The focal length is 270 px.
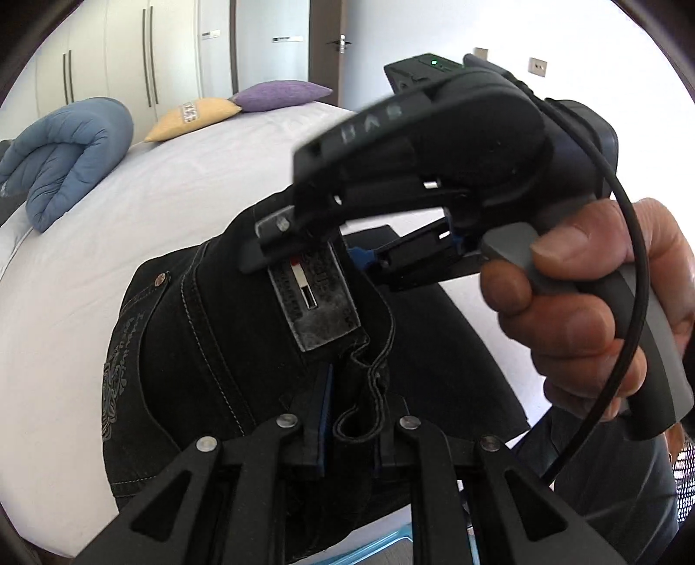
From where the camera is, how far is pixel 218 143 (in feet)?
1.913

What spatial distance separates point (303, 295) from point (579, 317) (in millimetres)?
117

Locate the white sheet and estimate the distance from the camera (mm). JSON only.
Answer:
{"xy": [130, 217], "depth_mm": 348}

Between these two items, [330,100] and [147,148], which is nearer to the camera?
[147,148]

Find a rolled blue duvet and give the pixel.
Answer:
(64, 161)

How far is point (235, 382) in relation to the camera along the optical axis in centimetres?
12.8

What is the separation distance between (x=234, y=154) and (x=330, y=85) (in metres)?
1.978

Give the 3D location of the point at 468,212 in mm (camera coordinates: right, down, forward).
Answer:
(48, -34, 96)

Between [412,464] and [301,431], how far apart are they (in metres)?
0.036

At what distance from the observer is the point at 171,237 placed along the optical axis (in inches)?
11.79

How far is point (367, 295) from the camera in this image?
0.130 meters

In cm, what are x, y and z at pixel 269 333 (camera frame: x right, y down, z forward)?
(-4.0, 1.9, 13.0)

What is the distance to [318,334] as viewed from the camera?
0.129 meters

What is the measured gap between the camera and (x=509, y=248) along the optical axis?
3.31 inches

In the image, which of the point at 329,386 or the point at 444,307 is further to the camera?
the point at 444,307

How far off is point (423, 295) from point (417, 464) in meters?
0.163

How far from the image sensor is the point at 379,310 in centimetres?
12.8

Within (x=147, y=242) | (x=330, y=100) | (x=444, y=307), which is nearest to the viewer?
(x=444, y=307)

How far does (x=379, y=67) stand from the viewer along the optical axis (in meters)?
1.380
